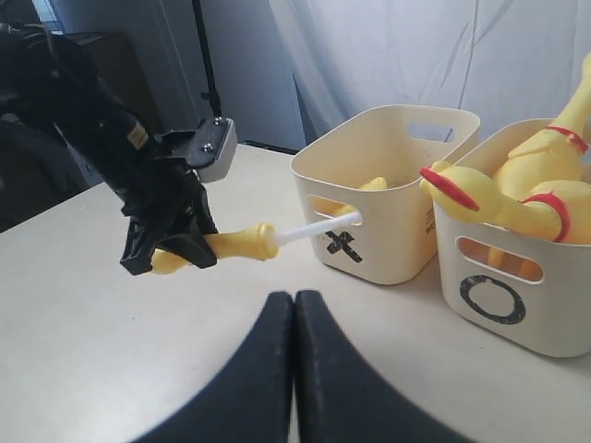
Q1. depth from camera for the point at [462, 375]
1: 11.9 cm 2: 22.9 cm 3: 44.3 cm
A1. 3

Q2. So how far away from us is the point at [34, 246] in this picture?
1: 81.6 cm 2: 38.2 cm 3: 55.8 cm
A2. 1

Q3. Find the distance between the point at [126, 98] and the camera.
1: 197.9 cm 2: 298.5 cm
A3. 1

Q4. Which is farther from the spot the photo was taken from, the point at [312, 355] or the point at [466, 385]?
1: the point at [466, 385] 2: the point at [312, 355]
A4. 1

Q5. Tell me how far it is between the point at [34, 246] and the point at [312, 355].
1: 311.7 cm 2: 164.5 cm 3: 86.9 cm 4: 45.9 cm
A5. 3

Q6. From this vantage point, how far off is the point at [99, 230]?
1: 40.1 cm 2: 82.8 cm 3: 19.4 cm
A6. 2

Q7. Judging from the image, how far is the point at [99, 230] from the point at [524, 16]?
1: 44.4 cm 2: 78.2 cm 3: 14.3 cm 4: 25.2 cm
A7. 2

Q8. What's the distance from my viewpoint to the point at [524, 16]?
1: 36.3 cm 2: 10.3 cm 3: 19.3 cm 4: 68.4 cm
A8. 4

